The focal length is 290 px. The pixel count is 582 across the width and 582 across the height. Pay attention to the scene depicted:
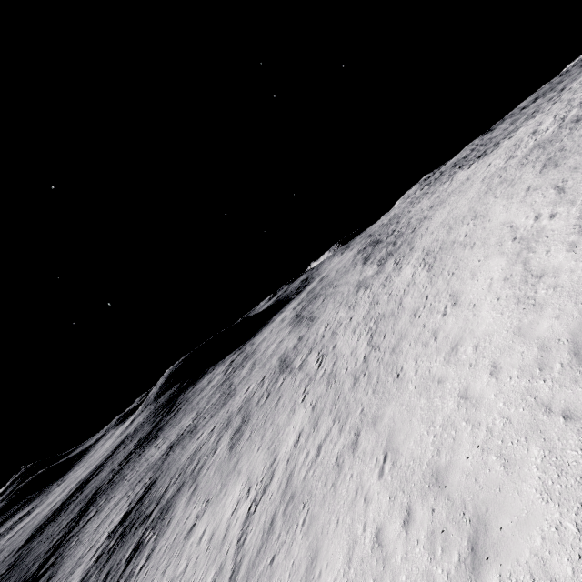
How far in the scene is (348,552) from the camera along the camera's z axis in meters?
8.01

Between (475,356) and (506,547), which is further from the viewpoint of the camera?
(475,356)

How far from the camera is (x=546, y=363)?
639cm

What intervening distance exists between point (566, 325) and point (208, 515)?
72.0 feet

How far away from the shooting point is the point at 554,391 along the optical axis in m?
5.85

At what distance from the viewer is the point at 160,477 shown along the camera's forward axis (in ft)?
109

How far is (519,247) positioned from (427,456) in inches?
321

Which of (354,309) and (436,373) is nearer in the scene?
(436,373)

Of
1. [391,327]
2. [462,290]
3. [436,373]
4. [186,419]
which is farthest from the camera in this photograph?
[186,419]

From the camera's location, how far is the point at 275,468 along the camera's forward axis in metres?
16.0

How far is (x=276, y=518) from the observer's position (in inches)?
494

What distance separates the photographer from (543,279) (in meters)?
8.33

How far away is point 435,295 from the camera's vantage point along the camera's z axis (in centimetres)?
1432

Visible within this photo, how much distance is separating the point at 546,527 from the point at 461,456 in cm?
225

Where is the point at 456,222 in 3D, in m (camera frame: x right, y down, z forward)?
(11.51, -4.79, 20.30)

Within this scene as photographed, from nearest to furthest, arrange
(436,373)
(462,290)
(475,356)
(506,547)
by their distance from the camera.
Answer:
(506,547) < (475,356) < (436,373) < (462,290)

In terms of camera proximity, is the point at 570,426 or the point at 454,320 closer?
the point at 570,426

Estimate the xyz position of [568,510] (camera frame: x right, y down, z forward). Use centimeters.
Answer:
(426, 336, 446)

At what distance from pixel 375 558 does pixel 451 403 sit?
171 inches

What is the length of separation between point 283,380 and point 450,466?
20.9 meters

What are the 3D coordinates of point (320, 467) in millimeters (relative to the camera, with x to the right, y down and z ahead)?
(1251, 7488, 12320)

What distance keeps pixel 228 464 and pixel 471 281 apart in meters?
21.2

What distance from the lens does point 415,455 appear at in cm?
819
